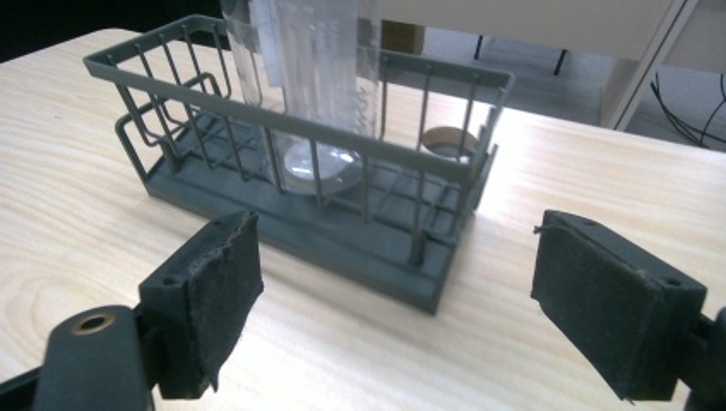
Question: What is the Euclidean distance between the point at (240, 19) and the point at (675, 173)?
(A) 1145 mm
(B) 626 mm
(C) 342 mm
(D) 2095 mm
Answer: C

Question: depth of the point at (547, 153)
(A) 151 mm
(B) 682 mm
(C) 321 mm
(D) 71 mm
Answer: C

Question: Work out whether the point at (300, 310) or the point at (516, 208) is the more distant one.
(A) the point at (516, 208)
(B) the point at (300, 310)
Answer: A

Question: Say the depth of the point at (240, 19).
(A) 162 mm
(B) 99 mm
Answer: A

Question: What's the range from the camera to the point at (221, 285)?
(A) 35 mm
(B) 75 mm
(C) 161 mm
Answer: B

